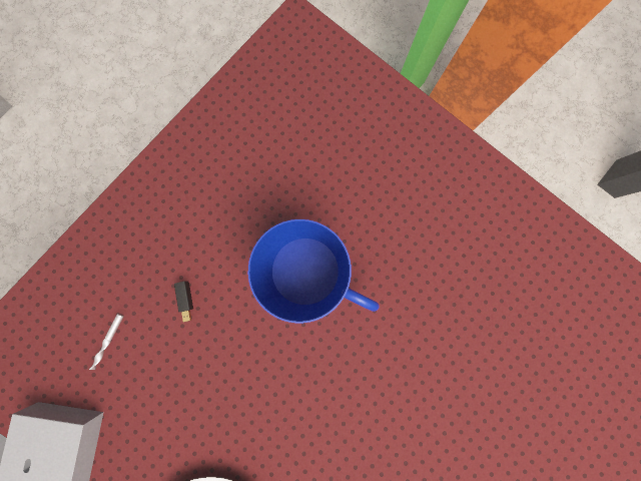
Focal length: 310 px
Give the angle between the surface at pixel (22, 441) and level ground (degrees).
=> 0
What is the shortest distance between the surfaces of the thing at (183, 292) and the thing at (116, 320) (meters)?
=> 0.068
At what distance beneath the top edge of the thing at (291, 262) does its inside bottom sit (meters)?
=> 0.102
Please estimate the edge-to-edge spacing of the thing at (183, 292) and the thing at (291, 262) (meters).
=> 0.098
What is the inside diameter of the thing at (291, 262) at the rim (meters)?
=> 0.088
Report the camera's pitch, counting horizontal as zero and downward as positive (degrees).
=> 84
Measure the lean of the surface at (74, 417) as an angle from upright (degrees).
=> 0
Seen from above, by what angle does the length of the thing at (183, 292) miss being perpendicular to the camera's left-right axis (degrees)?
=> 12
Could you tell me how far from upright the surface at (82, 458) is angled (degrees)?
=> 0
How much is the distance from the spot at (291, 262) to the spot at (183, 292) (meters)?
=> 0.130
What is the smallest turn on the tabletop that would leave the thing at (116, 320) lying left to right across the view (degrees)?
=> 65
